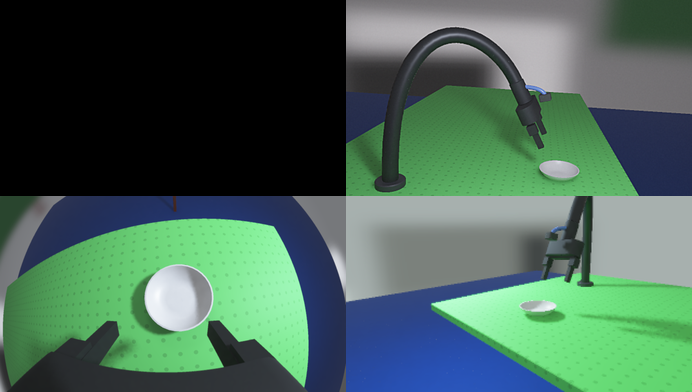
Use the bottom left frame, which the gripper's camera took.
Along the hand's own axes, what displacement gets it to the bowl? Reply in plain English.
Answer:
2.9 centimeters right, 0.7 centimeters up and 13.0 centimeters forward in the hand's frame.
